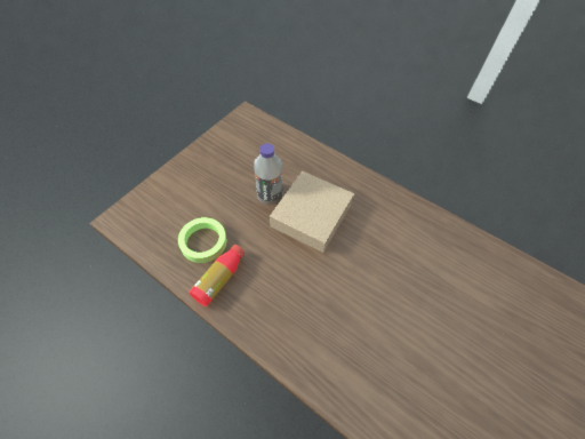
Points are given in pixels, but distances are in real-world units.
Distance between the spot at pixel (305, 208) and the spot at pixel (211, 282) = 260 millimetres
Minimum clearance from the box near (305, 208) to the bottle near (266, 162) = 17 millimetres
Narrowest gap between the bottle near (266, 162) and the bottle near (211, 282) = 141 millimetres
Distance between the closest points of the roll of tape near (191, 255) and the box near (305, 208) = 102 millimetres
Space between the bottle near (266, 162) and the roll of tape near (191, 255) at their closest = 116 millimetres
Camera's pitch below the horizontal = 57°
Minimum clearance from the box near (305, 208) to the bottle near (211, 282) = 95 millimetres
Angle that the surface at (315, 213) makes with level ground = 0°
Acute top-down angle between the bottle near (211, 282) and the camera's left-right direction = 57°
